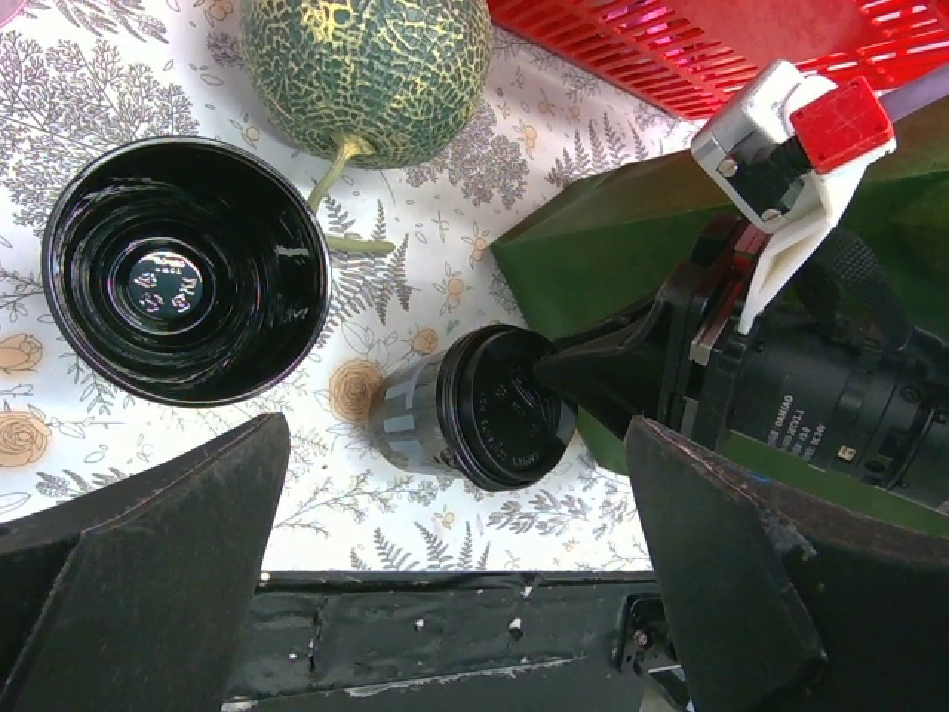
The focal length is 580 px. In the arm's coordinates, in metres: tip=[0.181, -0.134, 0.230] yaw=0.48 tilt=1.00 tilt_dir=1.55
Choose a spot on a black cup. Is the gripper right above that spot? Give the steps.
Black cup: at (186, 258)
Where the gripper would land: (229, 378)
Gap right in the picture ≈ -0.030 m
Gap up in the picture ≈ 0.060 m
Picture right, in the arm's axes = (cos(yaw), sin(yaw)) = (cos(0.48), sin(0.48)) = (0.887, 0.462)
Picture up, in the arm's axes = (-sin(yaw), cos(yaw)) = (-0.462, 0.887)
Move = gap right * picture right + gap up * picture up = -0.030 * (0.887, 0.462) + 0.060 * (-0.462, 0.887) = (-0.054, 0.039) m
Target = tip + move = (0.181, -0.134) + (-0.054, 0.039) = (0.127, -0.095) m
Length of the move = sqrt((-0.054)^2 + 0.039^2) = 0.067 m
Lined up (within 0.02 m)? 0.067 >= 0.02, so no
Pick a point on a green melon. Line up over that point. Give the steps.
Green melon: at (371, 82)
Where the gripper would land: (229, 378)
Gap right in the picture ≈ 0.030 m
Gap up in the picture ≈ 0.131 m
Picture right, in the arm's axes = (cos(yaw), sin(yaw)) = (cos(0.48), sin(0.48)) = (0.887, 0.462)
Picture up, in the arm's axes = (-sin(yaw), cos(yaw)) = (-0.462, 0.887)
Move = gap right * picture right + gap up * picture up = 0.030 * (0.887, 0.462) + 0.131 * (-0.462, 0.887) = (-0.034, 0.130) m
Target = tip + move = (0.181, -0.134) + (-0.034, 0.130) = (0.147, -0.004) m
Length of the move = sqrt((-0.034)^2 + 0.130^2) = 0.134 m
Already lined up (within 0.02 m)? 0.134 >= 0.02, so no
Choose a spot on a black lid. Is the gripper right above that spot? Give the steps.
Black lid: at (512, 426)
Where the gripper would land: (229, 378)
Gap right in the picture ≈ 0.113 m
Gap up in the picture ≈ -0.023 m
Picture right, in the arm's axes = (cos(yaw), sin(yaw)) = (cos(0.48), sin(0.48)) = (0.887, 0.462)
Picture up, in the arm's axes = (-sin(yaw), cos(yaw)) = (-0.462, 0.887)
Move = gap right * picture right + gap up * picture up = 0.113 * (0.887, 0.462) + (-0.023) * (-0.462, 0.887) = (0.111, 0.032) m
Target = tip + move = (0.181, -0.134) + (0.111, 0.032) = (0.292, -0.102) m
Length of the move = sqrt(0.111^2 + 0.032^2) = 0.116 m
Lined up (within 0.02 m)? 0.116 >= 0.02, so no
